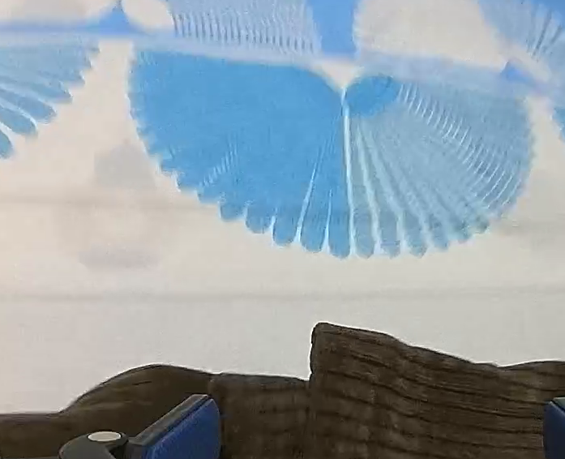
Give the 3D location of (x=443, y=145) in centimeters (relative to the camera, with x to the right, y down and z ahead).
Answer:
(9.9, -5.3, 36.3)

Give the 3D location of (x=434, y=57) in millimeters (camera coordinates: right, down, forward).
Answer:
(108, -127, 418)

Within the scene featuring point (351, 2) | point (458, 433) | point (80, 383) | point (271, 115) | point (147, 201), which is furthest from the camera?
point (351, 2)

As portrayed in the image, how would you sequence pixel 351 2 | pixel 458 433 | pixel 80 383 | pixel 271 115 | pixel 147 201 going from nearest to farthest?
pixel 458 433
pixel 80 383
pixel 147 201
pixel 271 115
pixel 351 2

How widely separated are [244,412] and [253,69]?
24.4 centimetres

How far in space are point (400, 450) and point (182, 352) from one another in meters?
0.11

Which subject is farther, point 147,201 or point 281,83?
point 281,83

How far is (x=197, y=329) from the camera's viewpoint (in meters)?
0.26

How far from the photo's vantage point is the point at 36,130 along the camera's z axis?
0.31 m

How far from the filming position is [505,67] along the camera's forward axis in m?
0.43

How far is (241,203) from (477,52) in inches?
9.68

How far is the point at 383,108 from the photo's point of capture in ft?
1.22

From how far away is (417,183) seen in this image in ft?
1.11

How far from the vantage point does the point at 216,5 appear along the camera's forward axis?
1.334 feet

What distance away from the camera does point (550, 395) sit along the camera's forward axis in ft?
0.70

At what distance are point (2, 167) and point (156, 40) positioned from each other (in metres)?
0.14

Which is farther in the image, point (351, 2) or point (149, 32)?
point (351, 2)

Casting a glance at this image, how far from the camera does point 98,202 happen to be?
0.29 m

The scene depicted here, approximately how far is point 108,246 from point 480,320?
0.19 m

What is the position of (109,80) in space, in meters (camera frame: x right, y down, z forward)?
(-0.105, -0.088, 0.344)

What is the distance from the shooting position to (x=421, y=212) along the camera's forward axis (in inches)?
12.83

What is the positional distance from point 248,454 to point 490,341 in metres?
0.16

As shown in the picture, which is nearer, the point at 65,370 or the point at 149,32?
the point at 65,370
